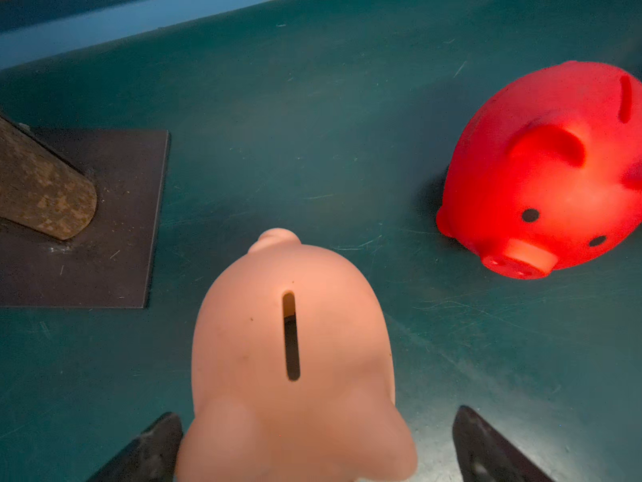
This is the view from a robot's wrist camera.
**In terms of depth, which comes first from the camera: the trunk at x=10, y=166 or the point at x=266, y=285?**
Looks like the point at x=266, y=285.

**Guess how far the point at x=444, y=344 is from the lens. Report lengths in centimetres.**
Roughly 19.8 cm.

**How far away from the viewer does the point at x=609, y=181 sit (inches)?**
5.1 in, roughly.

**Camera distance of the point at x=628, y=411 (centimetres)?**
Roughly 19.3 cm from the viewpoint.

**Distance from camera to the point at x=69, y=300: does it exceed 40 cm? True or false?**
False

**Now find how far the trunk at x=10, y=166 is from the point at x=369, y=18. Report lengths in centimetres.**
I get 30.7 cm.

